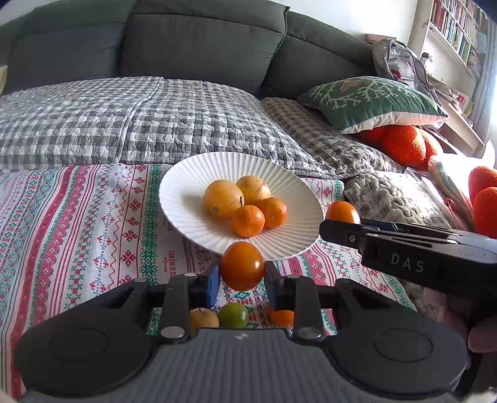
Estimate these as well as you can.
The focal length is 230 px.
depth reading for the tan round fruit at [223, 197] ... 265 mm.
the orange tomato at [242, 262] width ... 29 mm.
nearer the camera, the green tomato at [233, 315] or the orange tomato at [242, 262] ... The orange tomato.
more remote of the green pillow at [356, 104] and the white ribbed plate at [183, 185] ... The green pillow.
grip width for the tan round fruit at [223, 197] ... 47 mm.
